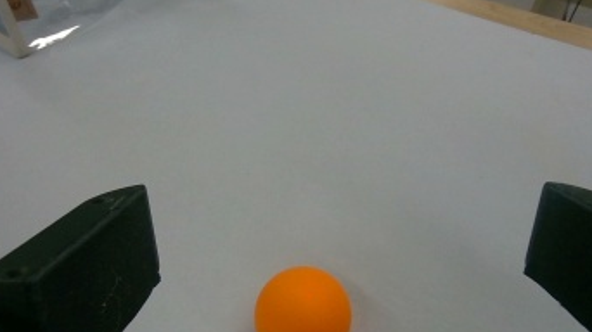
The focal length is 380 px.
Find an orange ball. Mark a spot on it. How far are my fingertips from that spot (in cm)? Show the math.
Where the fingertips would meet: pixel (344, 225), depth: about 11.2 cm
Orange ball: pixel (303, 305), depth: about 14.5 cm
Forward = object depth - fingertip depth = 14.5 - 11.2 = 3.3 cm
Right of the fingertips: about -1.3 cm
Down from the fingertips: about 3.3 cm
Total distance = sqrt(forward^2 + right^2 + down^2) = sqrt(3.3^2 + (-1.3)^2 + 3.3^2) = 4.8 cm
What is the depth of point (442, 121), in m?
0.267
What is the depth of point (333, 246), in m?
0.200
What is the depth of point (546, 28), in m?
0.429
